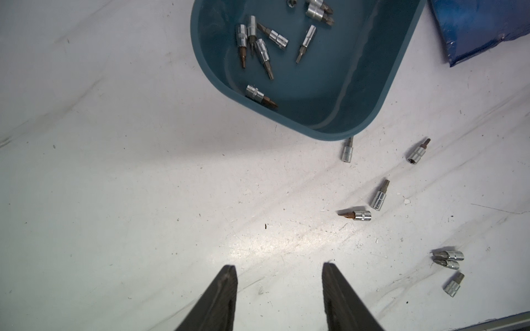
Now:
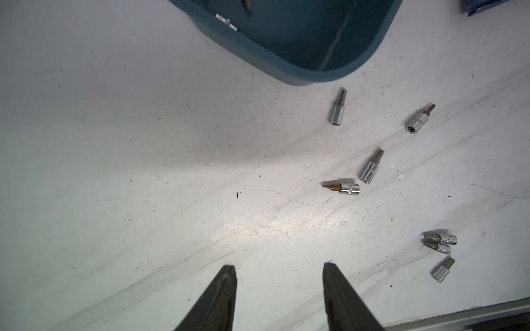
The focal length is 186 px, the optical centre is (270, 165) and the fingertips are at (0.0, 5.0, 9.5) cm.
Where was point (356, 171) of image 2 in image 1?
[366, 199]
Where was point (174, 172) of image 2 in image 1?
[213, 210]
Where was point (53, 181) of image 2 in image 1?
[115, 224]
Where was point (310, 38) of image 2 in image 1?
[320, 95]
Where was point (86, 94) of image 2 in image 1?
[144, 152]
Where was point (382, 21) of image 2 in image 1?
[381, 90]
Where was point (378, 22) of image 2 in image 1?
[376, 93]
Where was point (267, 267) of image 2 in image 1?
[294, 289]
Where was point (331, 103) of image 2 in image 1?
[341, 143]
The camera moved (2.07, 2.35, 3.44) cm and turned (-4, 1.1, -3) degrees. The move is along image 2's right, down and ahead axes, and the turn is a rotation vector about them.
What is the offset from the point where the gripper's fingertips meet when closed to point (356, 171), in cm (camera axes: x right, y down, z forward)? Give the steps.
In image 1: (366, 199)
Lens distortion: small, but non-square pixels can throw off triangulation
Estimated depth ≈ 20.2 cm
Right of the camera = (x - centre x) · depth / focal length = (356 - 270) · 20.2 / 186 = 9.3 cm
Down from the camera = (y - centre y) · depth / focal length = (171 - 165) · 20.2 / 186 = 0.7 cm
From the fingertips = (right, down, depth) - fingertips = (9.3, 0.7, 20.2) - (0.0, 5.0, 9.5) = (9.3, -4.3, 10.7) cm
Between the fingers? no
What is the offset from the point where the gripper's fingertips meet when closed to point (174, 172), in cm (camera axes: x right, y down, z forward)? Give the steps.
In image 1: (213, 210)
Lens distortion: small
Corrected for the turn = (213, 210) rotated by (4, -1.1, 3) degrees = (208, 194)
Parallax in x = 208 - 174 = 34 px
Pixels from centre = 208 - 270 = -62 px
Depth = (focal length · move right - pixels from centre · move ahead) / parallax = (186 · 2.07 - (-62) · 3.44) / 34 = (385.02 - (-213.28)) / 34 = 598.3 / 34 = 17.6 cm
Right of the camera = (x - centre x) · depth / focal length = (174 - 270) · 17.6 / 186 = -9.1 cm
Down from the camera = (y - centre y) · depth / focal length = (172 - 165) · 17.6 / 186 = 0.7 cm
From the fingertips = (right, down, depth) - fingertips = (-9.1, 0.7, 17.6) - (0.0, 5.0, 9.5) = (-9.1, -4.3, 8.1) cm
Between the fingers? no
